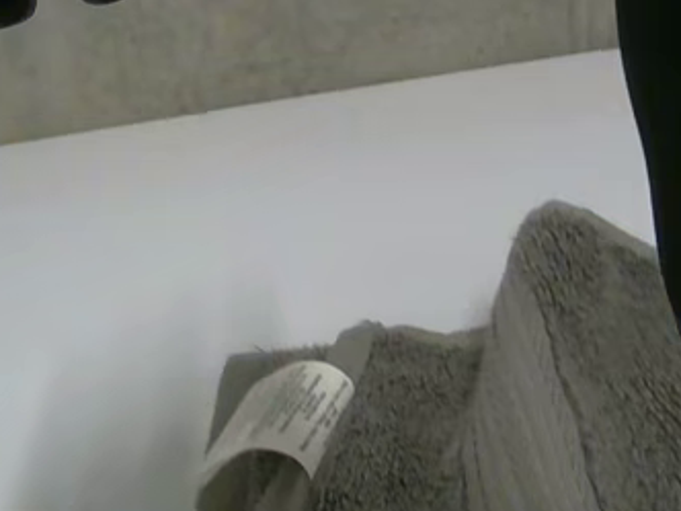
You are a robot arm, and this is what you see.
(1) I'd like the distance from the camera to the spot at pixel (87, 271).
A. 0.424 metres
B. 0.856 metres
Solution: A
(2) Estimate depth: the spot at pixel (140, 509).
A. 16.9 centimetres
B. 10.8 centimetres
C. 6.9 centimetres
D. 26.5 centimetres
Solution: D
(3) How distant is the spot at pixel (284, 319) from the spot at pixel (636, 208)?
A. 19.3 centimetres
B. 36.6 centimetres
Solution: A
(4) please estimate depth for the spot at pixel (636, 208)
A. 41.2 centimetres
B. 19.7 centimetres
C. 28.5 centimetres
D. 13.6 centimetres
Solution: A
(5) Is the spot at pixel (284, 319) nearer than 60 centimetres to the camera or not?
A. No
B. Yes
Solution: B
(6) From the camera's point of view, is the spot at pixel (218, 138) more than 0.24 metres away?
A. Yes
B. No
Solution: A
